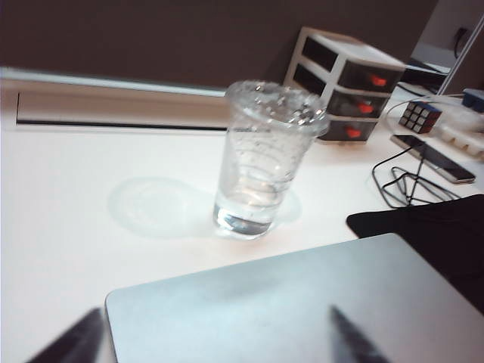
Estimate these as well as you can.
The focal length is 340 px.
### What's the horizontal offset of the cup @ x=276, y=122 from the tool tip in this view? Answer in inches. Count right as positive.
+1.2

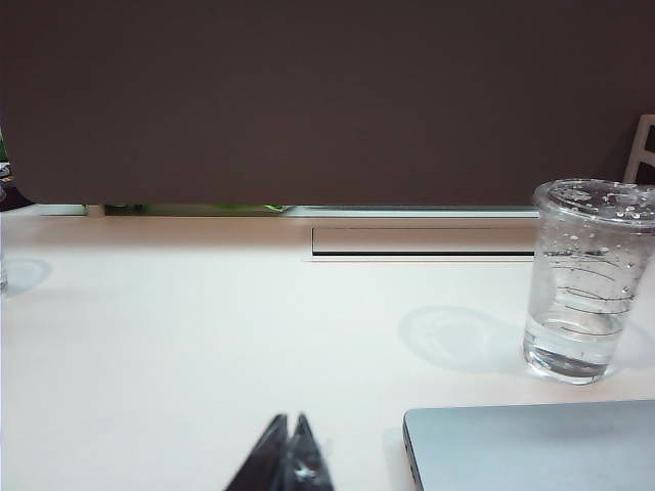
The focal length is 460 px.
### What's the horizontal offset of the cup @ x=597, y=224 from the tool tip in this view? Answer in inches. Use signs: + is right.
+7.1

